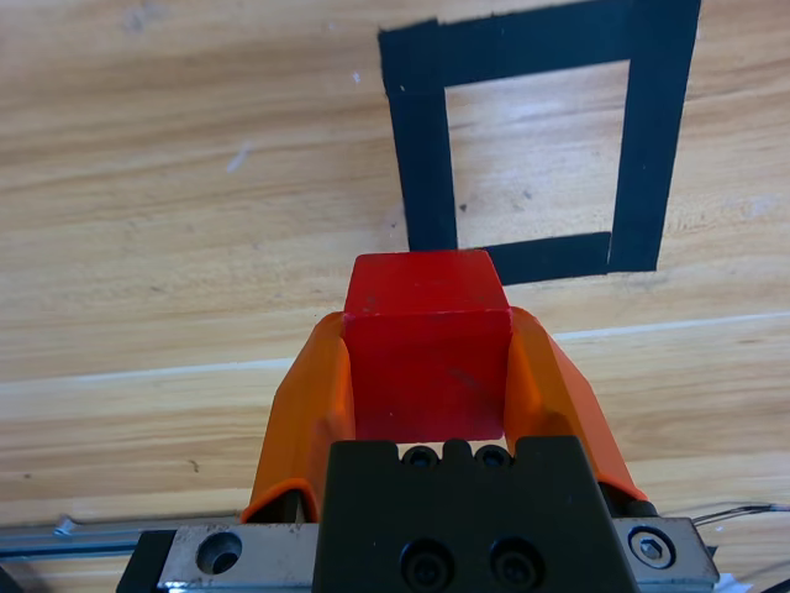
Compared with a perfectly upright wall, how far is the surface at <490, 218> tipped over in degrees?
90 degrees.
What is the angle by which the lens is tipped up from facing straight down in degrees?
31 degrees.
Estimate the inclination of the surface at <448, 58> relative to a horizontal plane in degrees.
0 degrees.
